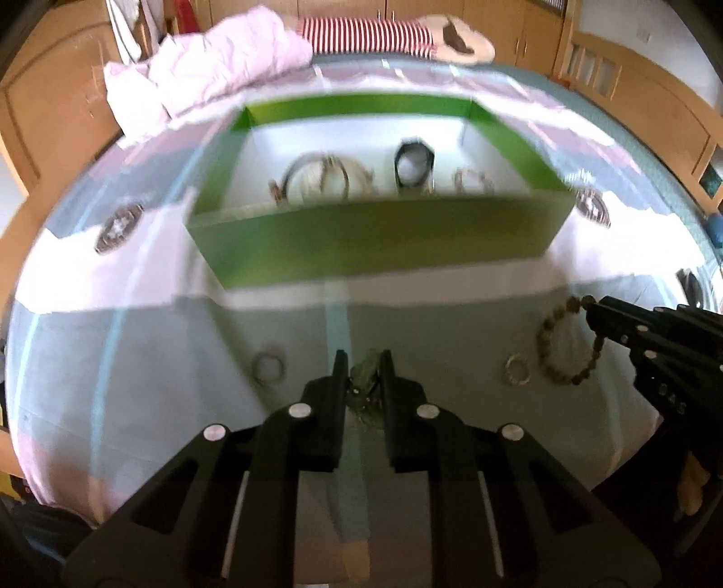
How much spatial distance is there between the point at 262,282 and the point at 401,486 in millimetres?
159

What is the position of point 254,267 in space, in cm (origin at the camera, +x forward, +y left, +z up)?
(17.3, 7.0, 1.3)

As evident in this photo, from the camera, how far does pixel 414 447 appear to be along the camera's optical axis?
0.067 meters

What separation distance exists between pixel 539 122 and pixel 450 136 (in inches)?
13.09

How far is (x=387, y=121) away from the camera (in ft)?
0.938

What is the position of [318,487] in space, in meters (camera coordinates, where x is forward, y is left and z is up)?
(0.122, 0.023, -0.109)

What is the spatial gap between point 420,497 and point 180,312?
0.655 feet

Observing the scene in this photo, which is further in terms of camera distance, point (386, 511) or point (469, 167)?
point (469, 167)

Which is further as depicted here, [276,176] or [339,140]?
[339,140]

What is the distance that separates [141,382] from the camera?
5.75 inches

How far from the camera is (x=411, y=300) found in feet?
0.627

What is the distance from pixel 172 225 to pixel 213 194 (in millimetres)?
106

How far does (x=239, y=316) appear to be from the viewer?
18.1 centimetres

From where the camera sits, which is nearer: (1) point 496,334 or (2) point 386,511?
(2) point 386,511

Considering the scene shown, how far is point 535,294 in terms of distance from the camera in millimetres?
195

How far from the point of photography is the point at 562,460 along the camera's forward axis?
0.121 meters

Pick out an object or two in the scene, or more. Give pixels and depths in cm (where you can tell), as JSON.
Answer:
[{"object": "bedspread", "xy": [136, 344], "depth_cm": 16.2}, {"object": "dark watch-like band", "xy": [414, 166]}, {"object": "darker ring", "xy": [268, 364]}, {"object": "silvery ring", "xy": [518, 370]}, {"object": "pale bracelet", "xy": [473, 180]}, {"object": "green box", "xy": [375, 247], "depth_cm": 17.4}]

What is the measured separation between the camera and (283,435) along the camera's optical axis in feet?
0.214
